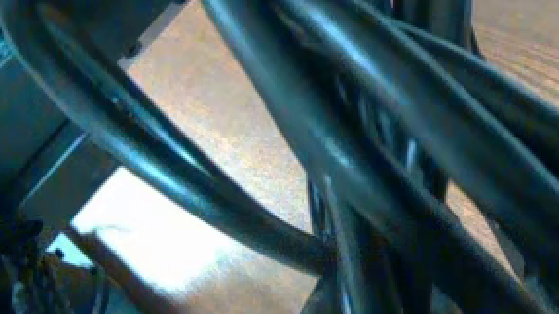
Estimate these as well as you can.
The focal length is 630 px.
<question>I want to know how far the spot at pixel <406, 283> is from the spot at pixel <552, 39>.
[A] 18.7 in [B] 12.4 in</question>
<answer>[A] 18.7 in</answer>
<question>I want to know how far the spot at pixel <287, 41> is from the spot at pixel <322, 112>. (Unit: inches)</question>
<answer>0.4 in</answer>
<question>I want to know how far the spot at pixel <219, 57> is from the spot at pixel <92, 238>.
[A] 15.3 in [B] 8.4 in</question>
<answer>[B] 8.4 in</answer>
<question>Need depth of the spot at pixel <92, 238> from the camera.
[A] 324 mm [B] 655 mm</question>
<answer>[B] 655 mm</answer>
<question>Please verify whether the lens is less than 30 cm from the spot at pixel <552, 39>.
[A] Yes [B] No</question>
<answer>[B] No</answer>
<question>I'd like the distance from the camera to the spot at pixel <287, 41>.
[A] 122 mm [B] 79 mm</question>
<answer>[B] 79 mm</answer>
